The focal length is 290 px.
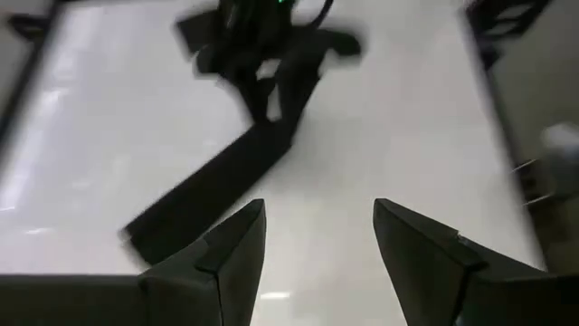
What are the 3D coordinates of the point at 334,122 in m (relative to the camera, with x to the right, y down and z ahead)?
(0.059, -0.060, 0.409)

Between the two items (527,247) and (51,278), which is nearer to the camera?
(51,278)

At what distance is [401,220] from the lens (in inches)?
3.32

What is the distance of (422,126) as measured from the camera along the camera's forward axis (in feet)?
1.29

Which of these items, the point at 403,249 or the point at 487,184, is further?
the point at 487,184

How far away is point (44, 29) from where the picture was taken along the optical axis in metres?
0.53

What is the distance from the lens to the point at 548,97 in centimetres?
102.1

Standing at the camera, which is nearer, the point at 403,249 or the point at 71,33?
the point at 403,249

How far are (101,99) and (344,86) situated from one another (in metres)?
0.38

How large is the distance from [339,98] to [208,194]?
22.6cm

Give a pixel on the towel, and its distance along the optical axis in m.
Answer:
(226,189), 0.363 m

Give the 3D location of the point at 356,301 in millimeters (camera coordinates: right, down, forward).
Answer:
(71, 149, 321)

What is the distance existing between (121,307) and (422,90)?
1.482 ft

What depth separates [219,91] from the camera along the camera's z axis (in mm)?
444

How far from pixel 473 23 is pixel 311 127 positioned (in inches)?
12.25

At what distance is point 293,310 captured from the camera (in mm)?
322

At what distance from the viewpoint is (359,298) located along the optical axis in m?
0.32

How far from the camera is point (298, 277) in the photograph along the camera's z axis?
33.5 centimetres
